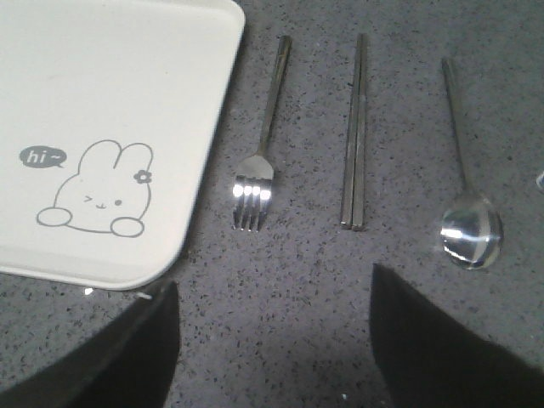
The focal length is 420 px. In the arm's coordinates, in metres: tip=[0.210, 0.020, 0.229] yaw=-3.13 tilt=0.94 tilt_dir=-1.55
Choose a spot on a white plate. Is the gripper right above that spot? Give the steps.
White plate: pixel (114, 84)
Spot straight below the gripper: (285, 384)
Gap right in the picture ≈ -0.126 m
Gap up in the picture ≈ 0.214 m
Picture right, in the arm's axes = (cos(yaw), sin(yaw)) = (cos(-3.13), sin(-3.13)) = (-1.000, -0.012)
Picture up, in the arm's axes = (-sin(yaw), cos(yaw)) = (0.012, -1.000)
Move = gap right × picture right + gap up × picture up = -0.126 × (-1.000, -0.012) + 0.214 × (0.012, -1.000) = (0.129, -0.212) m
Target = tip + move = (0.210, 0.020) + (0.129, -0.212) = (0.339, -0.192) m
Distance to move = √(0.129² + (-0.212)²) = 0.248 m
Lined up (within 0.02 m)? 0.248 ≥ 0.02, so no
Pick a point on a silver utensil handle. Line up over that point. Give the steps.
Silver utensil handle: pixel (284, 48)
Spot straight below the gripper: (285, 384)
Gap right in the picture ≈ 0.007 m
Gap up in the picture ≈ 0.253 m
Picture right, in the arm's axes = (cos(yaw), sin(yaw)) = (cos(-3.13), sin(-3.13)) = (-1.000, -0.012)
Picture up, in the arm's axes = (-sin(yaw), cos(yaw)) = (0.012, -1.000)
Move = gap right × picture right + gap up × picture up = 0.007 × (-1.000, -0.012) + 0.253 × (0.012, -1.000) = (-0.004, -0.253) m
Target = tip + move = (0.210, 0.020) + (-0.004, -0.253) = (0.206, -0.233) m
Distance to move = √((-0.004)² + (-0.253)²) = 0.253 m
Lined up already (within 0.02 m)? 0.253 ≥ 0.02, so no
